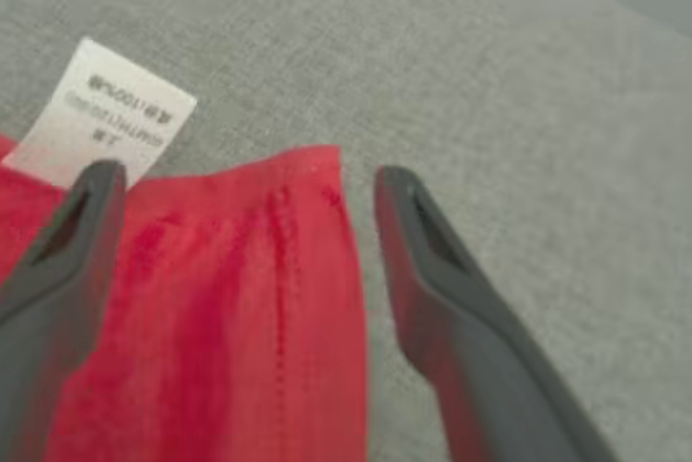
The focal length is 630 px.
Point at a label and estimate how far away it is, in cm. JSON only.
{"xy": [112, 117], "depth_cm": 15.2}
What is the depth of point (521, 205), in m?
0.177
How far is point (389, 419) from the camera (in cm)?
14.0
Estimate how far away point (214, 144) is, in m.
0.167
